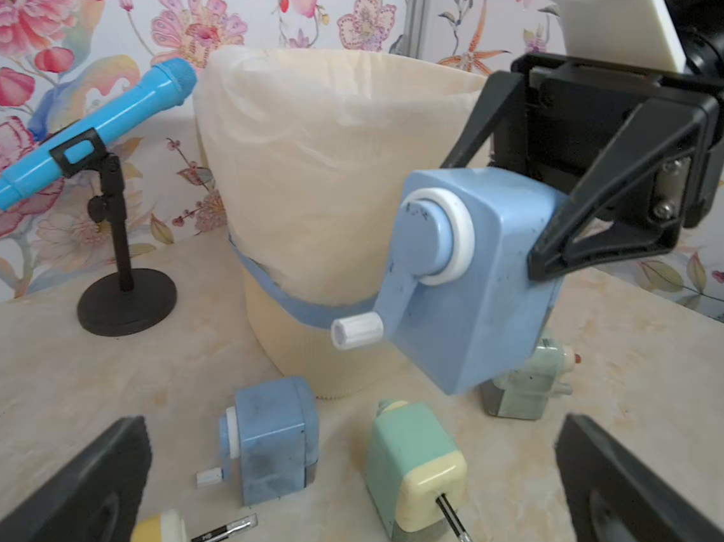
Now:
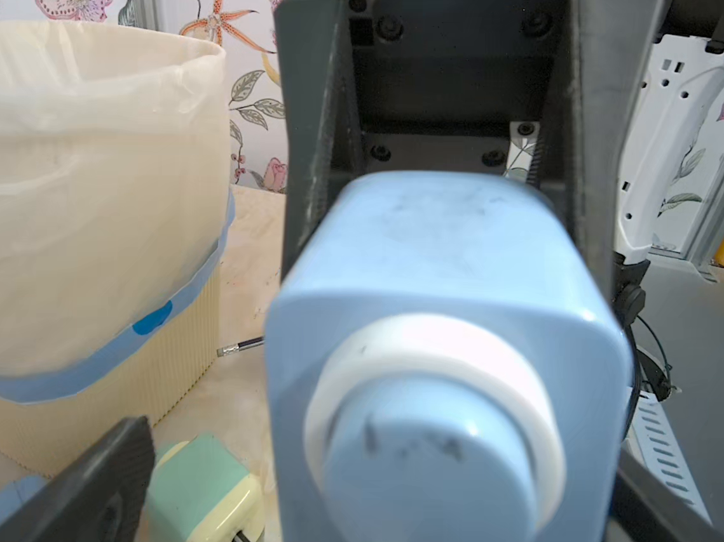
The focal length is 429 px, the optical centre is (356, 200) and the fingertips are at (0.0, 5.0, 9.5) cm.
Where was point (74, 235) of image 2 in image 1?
[370, 209]
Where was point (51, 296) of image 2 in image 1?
[343, 249]
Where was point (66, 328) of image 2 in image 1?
[344, 277]
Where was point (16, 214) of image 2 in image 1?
[344, 184]
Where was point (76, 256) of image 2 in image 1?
[366, 224]
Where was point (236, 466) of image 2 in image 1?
[447, 439]
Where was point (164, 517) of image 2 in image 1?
[387, 450]
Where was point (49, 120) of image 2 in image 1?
[387, 123]
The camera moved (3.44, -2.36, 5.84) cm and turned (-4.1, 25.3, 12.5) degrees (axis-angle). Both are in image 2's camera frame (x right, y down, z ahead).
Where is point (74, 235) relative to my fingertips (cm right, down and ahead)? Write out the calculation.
In image 1: (370, 209)
Lens distortion: small
Corrected for the turn = (370, 209) rotated by (4.1, -25.3, -12.5) degrees = (170, 196)
Parallax in x = 170 - 74 = 96 px
Pixels from centre = 170 - 356 = -186 px
Depth = (focal length * move right - pixels from centre * move ahead) / parallax = (429 * 3.44 - (-186) * 5.84) / 96 = (1475.76 - (-1086.24)) / 96 = 2562 / 96 = 26.7 cm
Right of the camera = (x - centre x) * depth / focal length = (74 - 356) * 26.7 / 429 = -17.6 cm
Down from the camera = (y - centre y) * depth / focal length = (235 - 200) * 26.7 / 429 = 2.2 cm
From the fingertips = (right, down, depth) - fingertips = (-17.6, 2.2, 26.7) - (0.0, 5.0, 9.5) = (-17.6, -2.8, 17.2) cm
Would closing now pinch that exact spot? no
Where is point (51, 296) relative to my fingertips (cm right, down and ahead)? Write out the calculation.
In image 1: (343, 249)
Lens distortion: small
Corrected for the turn = (343, 249) rotated by (4.1, -25.3, -12.5) degrees = (149, 246)
Parallax in x = 149 - 51 = 98 px
Pixels from centre = 149 - 356 = -207 px
Depth = (focal length * move right - pixels from centre * move ahead) / parallax = (429 * 3.44 - (-207) * 5.84) / 98 = (1475.76 - (-1208.88)) / 98 = 2684.64 / 98 = 27.4 cm
Right of the camera ≈ -19.5 cm
Down from the camera ≈ 5.8 cm
From the fingertips = (right, down, depth) - fingertips = (-19.5, 5.8, 27.4) - (0.0, 5.0, 9.5) = (-19.5, 0.8, 17.9) cm
Would closing now pinch that exact spot? no
